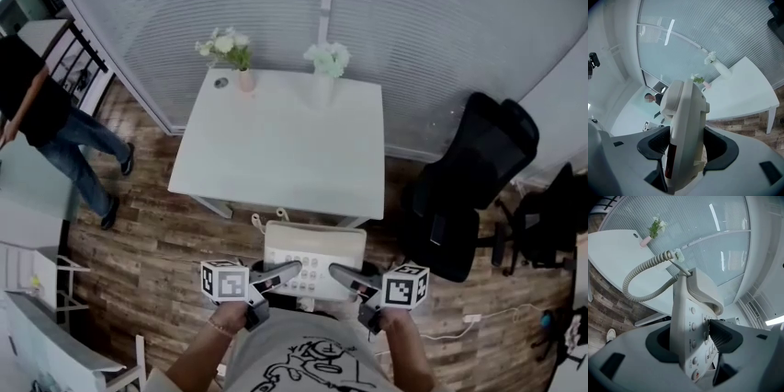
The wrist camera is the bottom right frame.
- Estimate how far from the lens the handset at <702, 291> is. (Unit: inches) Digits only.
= 2.7
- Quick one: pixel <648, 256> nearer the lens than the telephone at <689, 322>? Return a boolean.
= False
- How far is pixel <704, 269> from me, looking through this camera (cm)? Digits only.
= 91.7
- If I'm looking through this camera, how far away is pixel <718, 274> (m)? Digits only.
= 1.053
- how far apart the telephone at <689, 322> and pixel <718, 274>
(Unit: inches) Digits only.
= 50.3
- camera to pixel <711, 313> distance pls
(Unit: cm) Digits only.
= 10.0
